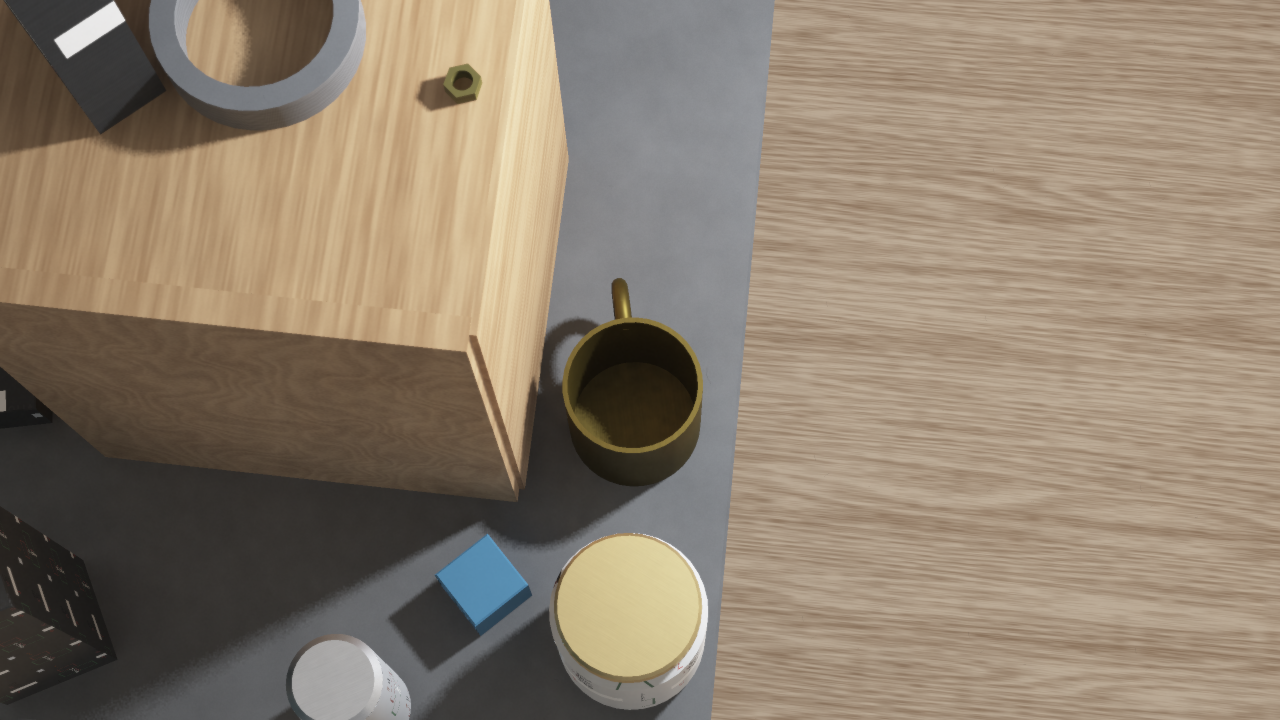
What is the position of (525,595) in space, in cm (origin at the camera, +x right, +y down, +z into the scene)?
(-7.0, 14.3, 121.7)

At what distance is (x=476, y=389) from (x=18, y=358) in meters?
0.247

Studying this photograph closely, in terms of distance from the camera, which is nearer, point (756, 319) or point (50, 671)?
point (50, 671)

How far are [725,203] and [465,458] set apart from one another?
272mm

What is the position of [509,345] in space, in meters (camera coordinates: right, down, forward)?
(-0.070, -0.008, 1.077)

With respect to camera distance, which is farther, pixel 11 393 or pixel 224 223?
pixel 11 393

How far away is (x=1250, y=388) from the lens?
80.94 inches

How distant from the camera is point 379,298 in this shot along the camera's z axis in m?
0.938

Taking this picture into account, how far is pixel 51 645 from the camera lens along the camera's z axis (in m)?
1.131

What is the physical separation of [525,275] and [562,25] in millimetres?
282

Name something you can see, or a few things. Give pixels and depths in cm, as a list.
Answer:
- jar (629, 620): 110.8 cm
- mug (633, 397): 126.4 cm

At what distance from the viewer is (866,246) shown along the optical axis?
210.4cm

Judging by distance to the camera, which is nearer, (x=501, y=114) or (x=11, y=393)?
(x=501, y=114)

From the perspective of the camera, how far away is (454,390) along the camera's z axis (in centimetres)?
100.1

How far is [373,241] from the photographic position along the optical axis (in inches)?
37.24

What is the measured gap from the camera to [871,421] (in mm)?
2051

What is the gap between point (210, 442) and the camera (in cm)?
118.5

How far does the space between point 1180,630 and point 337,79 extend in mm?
1302
